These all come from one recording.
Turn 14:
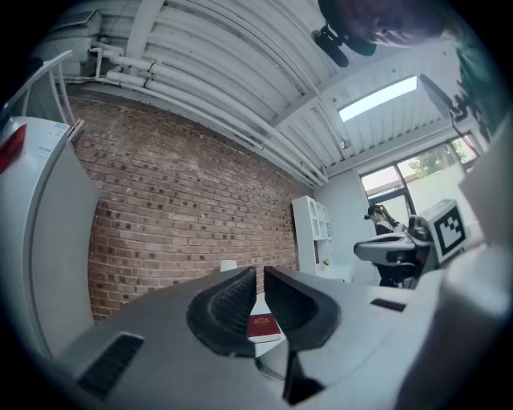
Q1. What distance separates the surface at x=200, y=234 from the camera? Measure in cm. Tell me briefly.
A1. Looks like 90 centimetres.

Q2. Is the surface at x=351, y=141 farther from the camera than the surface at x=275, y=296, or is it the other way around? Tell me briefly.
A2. The surface at x=351, y=141 lies farther out.

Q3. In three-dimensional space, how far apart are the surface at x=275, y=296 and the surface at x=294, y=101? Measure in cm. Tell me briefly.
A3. 192 centimetres or so.

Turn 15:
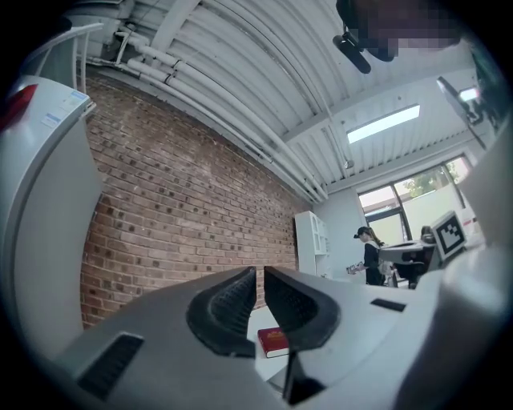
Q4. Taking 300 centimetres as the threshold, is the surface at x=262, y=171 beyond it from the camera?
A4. no

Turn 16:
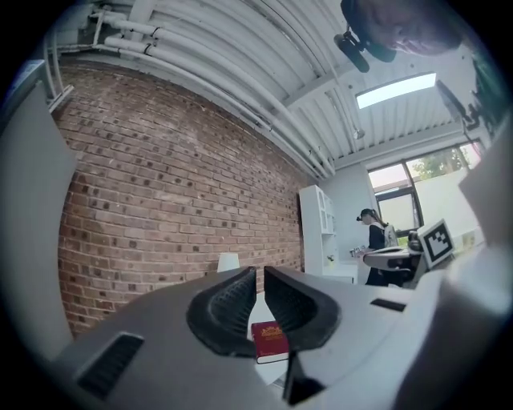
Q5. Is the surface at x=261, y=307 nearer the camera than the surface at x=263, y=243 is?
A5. yes

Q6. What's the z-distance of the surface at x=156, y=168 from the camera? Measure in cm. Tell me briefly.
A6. It's 60 centimetres away.

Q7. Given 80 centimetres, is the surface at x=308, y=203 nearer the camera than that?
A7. no

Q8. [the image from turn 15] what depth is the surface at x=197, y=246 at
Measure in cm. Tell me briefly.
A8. Close to 78 centimetres.

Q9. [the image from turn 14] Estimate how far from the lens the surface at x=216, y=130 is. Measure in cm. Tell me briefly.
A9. Somewhere near 130 centimetres.

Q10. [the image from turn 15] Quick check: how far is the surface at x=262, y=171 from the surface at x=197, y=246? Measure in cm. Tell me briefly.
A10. Roughly 130 centimetres in a straight line.

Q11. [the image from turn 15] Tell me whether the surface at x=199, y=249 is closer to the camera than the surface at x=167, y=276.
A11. no

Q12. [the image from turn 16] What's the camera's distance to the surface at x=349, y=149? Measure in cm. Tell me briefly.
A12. The depth is 210 centimetres.

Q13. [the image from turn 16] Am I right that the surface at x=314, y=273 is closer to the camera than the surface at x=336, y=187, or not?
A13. yes

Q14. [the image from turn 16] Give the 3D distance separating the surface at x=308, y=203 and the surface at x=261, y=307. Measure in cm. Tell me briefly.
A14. ~130 centimetres

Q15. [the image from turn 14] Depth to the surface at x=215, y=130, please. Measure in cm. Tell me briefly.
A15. 129 centimetres or so.

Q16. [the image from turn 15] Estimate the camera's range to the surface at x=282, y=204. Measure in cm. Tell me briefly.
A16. 184 centimetres, roughly.

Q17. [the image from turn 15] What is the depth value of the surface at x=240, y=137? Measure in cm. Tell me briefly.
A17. Looks like 126 centimetres.

